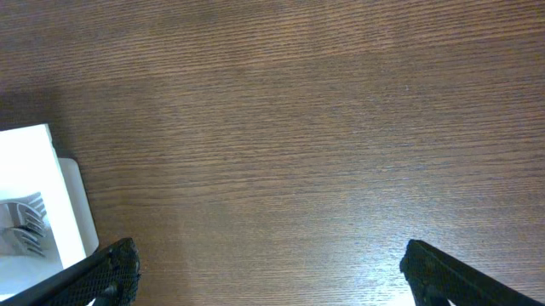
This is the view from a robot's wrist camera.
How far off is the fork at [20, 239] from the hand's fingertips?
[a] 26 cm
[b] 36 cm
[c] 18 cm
[a]

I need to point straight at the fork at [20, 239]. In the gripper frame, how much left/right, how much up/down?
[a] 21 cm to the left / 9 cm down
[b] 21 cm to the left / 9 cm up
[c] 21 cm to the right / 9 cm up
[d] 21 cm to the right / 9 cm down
[a]

